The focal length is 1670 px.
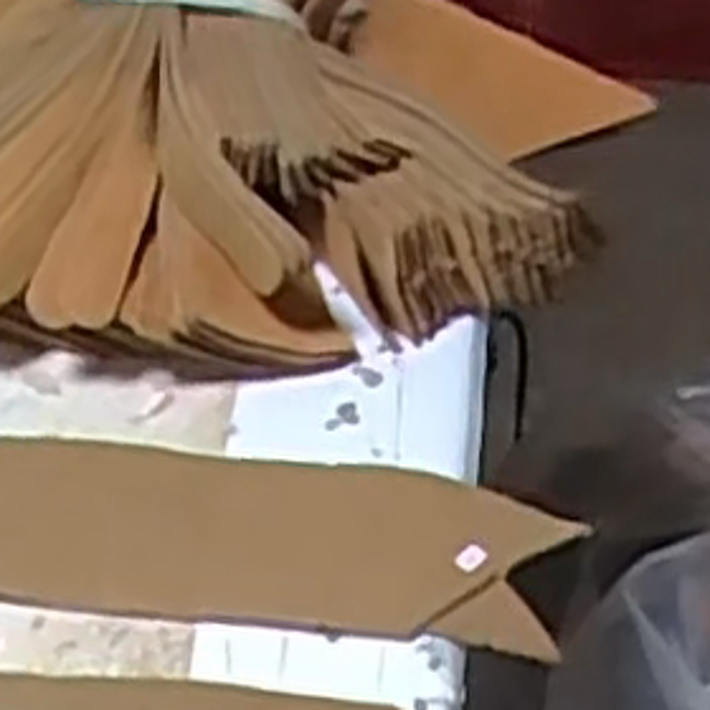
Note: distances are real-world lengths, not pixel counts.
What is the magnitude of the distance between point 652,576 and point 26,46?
1.038 ft

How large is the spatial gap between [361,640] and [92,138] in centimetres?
16.5

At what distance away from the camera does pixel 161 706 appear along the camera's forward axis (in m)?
0.400

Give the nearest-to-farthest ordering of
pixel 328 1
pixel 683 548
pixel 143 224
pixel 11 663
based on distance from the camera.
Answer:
1. pixel 11 663
2. pixel 143 224
3. pixel 328 1
4. pixel 683 548

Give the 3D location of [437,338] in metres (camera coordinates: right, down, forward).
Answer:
(0.024, -0.005, 0.496)

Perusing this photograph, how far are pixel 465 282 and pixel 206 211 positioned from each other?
0.080 metres

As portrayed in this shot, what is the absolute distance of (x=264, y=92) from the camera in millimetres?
492

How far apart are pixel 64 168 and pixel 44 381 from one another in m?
0.064

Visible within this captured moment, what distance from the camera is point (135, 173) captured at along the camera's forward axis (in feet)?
1.564

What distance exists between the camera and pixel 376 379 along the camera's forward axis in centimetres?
48.6

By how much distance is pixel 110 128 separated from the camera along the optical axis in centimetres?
47.9

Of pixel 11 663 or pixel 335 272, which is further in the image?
pixel 335 272

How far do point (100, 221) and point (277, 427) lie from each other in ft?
0.251

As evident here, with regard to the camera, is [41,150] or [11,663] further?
[41,150]

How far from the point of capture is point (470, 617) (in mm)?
419

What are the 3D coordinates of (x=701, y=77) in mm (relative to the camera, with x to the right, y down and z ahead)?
(417, -335, 2049)

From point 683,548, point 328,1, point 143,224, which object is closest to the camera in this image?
point 143,224

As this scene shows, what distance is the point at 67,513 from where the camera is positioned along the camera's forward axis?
445mm

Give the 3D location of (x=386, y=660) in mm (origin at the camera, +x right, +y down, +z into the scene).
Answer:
(8, 76, 416)

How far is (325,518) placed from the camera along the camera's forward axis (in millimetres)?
450

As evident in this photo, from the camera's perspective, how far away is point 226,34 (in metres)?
0.513

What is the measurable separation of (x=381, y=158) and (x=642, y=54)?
5.348 feet
